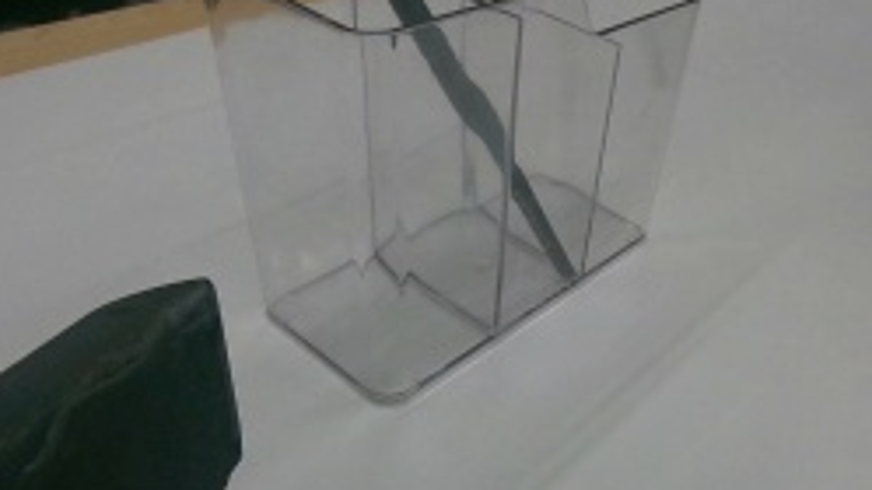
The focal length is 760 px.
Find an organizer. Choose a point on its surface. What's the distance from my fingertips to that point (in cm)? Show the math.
Where the fingertips would meet: at (586, 306), depth ≈ 10.8 cm
Organizer: at (453, 120), depth ≈ 17.0 cm
Forward = object depth - fingertip depth = 17.0 - 10.8 = 6.2 cm
Right of the fingertips ≈ -2.7 cm
Down from the fingertips ≈ -4.4 cm
Straight-line distance = sqrt(forward^2 + right^2 + down^2) = sqrt(6.2^2 + (-2.7)^2 + (-4.4)^2) = 8.1 cm
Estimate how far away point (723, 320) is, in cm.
25.1
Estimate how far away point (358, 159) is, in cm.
16.1
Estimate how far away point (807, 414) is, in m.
0.222
